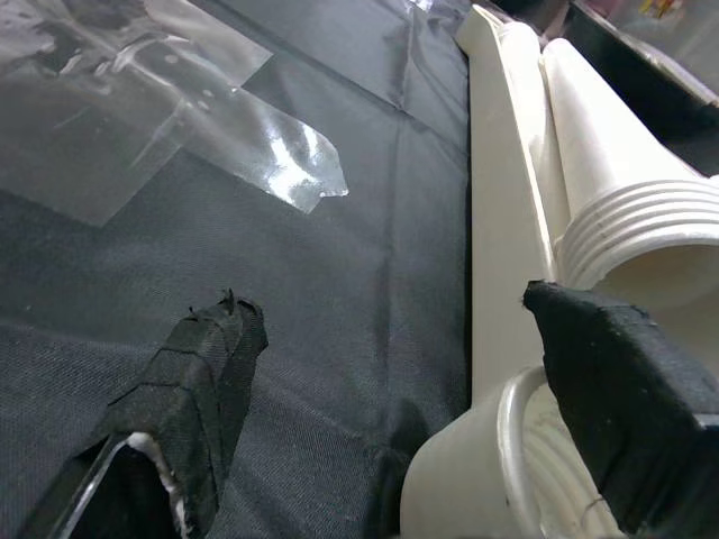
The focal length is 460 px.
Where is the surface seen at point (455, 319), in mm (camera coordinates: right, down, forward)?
(44, 24, 218)

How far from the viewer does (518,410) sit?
0.348 ft

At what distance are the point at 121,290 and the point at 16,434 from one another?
0.047m

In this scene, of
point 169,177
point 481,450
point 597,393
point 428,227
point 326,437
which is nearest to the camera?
point 597,393

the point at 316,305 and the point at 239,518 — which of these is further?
the point at 316,305

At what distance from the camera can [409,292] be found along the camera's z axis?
0.212 metres

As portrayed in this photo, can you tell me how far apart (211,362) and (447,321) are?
0.506 ft

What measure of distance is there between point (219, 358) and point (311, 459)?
7.2 centimetres

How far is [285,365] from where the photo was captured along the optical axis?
0.502ft

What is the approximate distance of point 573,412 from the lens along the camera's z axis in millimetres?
85

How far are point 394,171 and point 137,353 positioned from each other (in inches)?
7.51

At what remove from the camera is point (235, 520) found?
115 millimetres

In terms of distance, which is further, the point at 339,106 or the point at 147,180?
the point at 339,106

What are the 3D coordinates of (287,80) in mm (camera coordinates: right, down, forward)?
(-47, -114, 277)

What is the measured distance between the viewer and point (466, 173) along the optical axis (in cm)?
32.6

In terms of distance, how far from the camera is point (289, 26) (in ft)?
1.087

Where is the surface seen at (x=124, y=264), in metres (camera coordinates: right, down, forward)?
(-0.074, -0.001, 0.141)

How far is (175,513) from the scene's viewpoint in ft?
0.212

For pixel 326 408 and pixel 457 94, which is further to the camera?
pixel 457 94

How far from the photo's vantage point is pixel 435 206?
10.87 inches

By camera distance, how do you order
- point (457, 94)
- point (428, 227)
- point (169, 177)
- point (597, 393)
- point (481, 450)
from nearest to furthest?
1. point (597, 393)
2. point (481, 450)
3. point (169, 177)
4. point (428, 227)
5. point (457, 94)

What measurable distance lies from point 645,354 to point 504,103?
0.279m

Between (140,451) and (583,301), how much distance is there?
7.7cm
